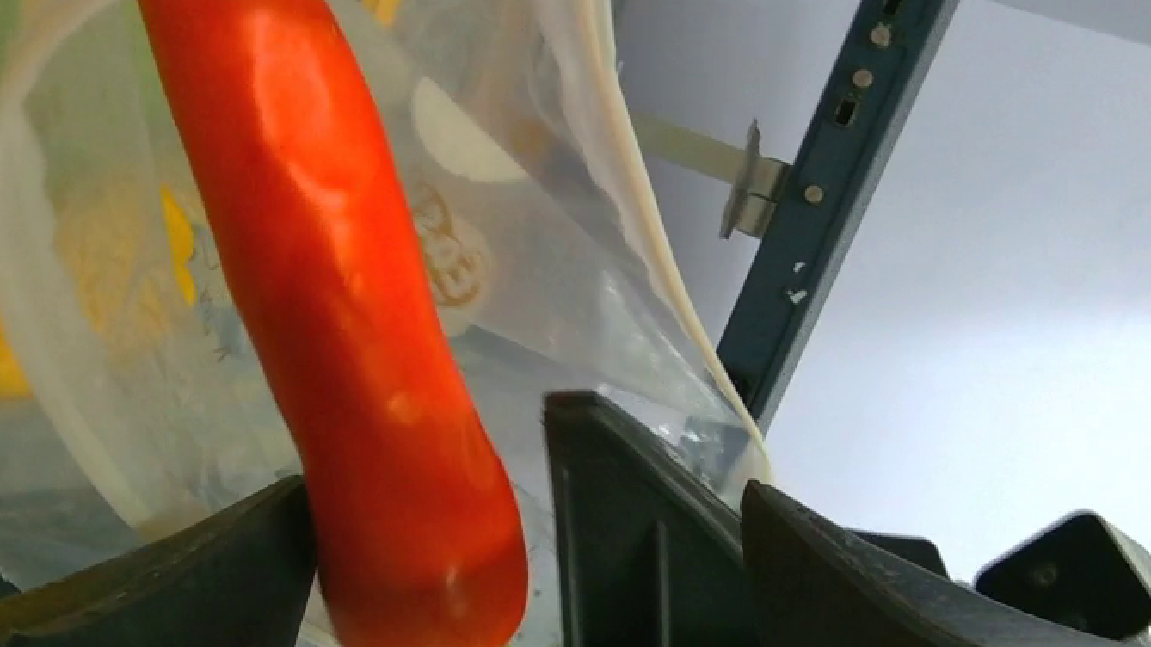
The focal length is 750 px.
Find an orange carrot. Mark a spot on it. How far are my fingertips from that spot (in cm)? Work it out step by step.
Where the fingertips would meet: pixel (530, 493), depth ≈ 14.9 cm
Orange carrot: pixel (348, 332), depth ≈ 11.5 cm
Ahead = object depth - fingertip depth = 11.5 - 14.9 = -3.4 cm
Right of the fingertips ≈ -2.7 cm
Down from the fingertips ≈ -2.9 cm
Straight-line distance = √(ahead² + right² + down²) = √((-3.4)² + (-2.7)² + (-2.9)²) = 5.2 cm
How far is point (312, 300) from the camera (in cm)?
11.3
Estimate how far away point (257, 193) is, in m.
0.108
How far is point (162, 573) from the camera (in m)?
0.092
